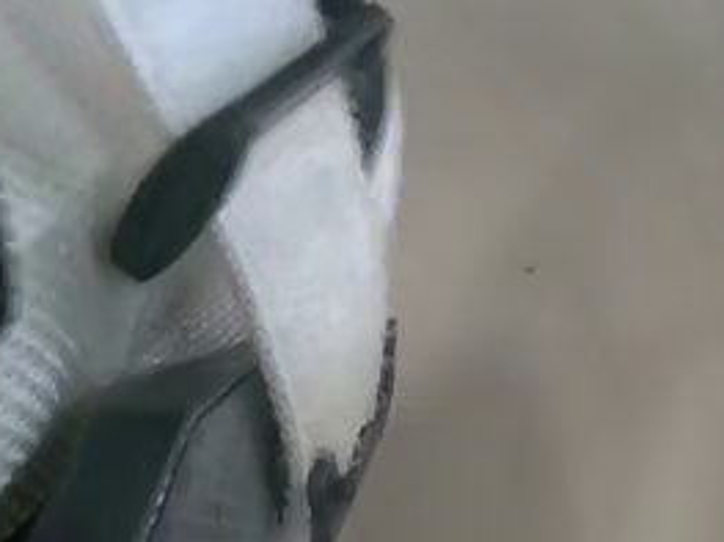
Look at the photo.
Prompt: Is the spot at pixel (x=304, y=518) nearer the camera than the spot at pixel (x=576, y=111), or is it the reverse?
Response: the spot at pixel (x=304, y=518)

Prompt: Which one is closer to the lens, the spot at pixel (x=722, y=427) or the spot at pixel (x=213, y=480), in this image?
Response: the spot at pixel (x=213, y=480)

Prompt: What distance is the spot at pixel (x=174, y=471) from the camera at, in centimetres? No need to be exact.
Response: 7 centimeters

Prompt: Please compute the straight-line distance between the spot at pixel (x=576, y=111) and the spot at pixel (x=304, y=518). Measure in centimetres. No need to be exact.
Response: 10 centimeters

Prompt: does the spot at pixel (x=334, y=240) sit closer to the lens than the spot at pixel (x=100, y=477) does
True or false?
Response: false

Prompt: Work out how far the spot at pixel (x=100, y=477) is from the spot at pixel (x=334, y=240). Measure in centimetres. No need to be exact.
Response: 3 centimeters

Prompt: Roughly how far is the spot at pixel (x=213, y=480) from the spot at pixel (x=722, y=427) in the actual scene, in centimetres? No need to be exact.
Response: 8 centimeters

